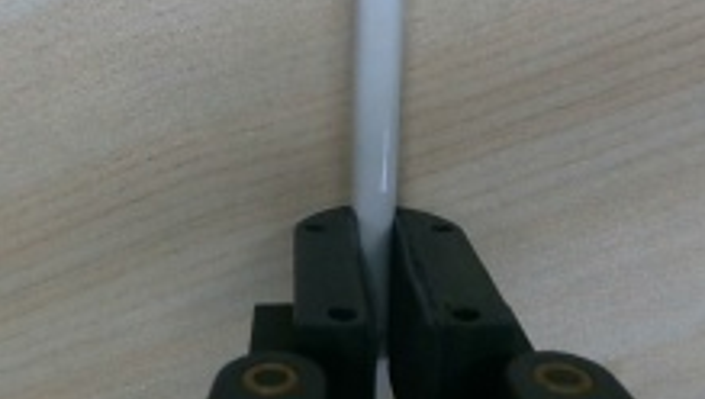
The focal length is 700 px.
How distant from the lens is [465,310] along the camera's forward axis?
0.074 m

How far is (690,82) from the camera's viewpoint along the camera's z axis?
10.5 cm

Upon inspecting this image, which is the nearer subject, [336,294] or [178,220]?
[336,294]

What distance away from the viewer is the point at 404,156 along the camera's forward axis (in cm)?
10.3

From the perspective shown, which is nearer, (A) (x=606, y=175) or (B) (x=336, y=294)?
(B) (x=336, y=294)

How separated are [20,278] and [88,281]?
0.035 ft

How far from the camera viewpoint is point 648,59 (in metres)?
0.103

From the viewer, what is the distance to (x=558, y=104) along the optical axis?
0.104 m

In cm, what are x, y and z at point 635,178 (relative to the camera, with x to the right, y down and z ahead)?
(4.3, -0.3, 10.8)

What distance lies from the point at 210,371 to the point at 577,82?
72mm

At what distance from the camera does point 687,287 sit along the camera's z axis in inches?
4.43

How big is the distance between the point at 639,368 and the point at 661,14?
56 mm

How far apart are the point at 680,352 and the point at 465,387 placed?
0.194 feet

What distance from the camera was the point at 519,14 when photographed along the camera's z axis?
0.331ft

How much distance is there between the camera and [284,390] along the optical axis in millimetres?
67

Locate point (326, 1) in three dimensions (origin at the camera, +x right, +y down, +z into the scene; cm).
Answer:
(-0.4, -2.8, 9.9)

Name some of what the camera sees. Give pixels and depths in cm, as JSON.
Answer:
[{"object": "slim white chopstick", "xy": [378, 43], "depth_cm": 10.0}]
